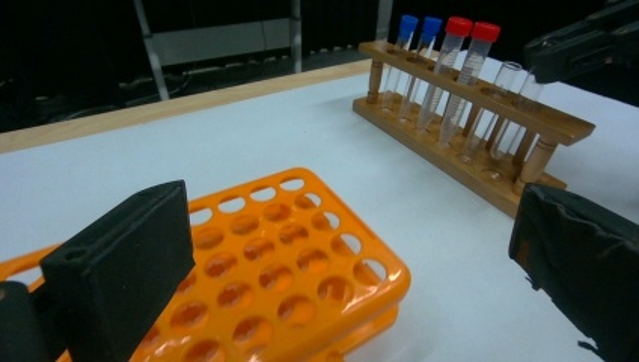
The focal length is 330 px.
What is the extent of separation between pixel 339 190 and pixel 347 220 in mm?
100

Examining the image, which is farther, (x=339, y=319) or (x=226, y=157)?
(x=226, y=157)

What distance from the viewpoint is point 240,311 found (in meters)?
0.156

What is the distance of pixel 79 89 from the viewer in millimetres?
1536

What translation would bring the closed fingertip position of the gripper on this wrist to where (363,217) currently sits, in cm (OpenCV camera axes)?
(2.8, 2.3, 16.4)

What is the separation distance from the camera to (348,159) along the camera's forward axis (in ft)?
1.131

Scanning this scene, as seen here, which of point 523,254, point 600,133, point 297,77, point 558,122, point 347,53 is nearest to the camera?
point 523,254

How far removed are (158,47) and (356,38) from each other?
5.252 ft

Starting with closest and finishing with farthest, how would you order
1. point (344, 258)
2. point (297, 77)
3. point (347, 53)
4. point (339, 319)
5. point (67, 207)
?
point (339, 319) < point (344, 258) < point (67, 207) < point (297, 77) < point (347, 53)

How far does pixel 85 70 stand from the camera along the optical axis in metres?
1.447

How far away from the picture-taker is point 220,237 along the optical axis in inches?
7.71

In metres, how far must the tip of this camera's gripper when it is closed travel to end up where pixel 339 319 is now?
0.071

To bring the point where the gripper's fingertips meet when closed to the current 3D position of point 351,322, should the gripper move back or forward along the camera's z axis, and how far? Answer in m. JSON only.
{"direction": "forward", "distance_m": 0.044}

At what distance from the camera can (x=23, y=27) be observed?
4.552 ft

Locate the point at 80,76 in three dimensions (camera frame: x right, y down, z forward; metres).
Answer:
(-1.090, -0.482, 1.480)

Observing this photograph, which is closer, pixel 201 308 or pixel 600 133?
pixel 201 308

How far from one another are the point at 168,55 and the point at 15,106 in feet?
2.115

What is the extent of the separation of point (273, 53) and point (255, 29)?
588 millimetres

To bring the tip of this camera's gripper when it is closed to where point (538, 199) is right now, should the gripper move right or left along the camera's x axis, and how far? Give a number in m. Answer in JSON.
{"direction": "right", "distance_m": 0.042}

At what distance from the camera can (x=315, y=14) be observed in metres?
2.305

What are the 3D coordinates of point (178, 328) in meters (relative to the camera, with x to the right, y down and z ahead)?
(-0.065, 0.068, 0.151)

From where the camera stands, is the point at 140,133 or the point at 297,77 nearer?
the point at 140,133

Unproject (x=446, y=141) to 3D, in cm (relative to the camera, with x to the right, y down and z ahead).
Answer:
(13.1, -4.2, 33.7)

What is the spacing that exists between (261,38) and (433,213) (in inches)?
67.78

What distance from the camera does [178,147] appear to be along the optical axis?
13.95 inches

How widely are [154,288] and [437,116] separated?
381mm

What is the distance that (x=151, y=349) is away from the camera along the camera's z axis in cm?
14.2
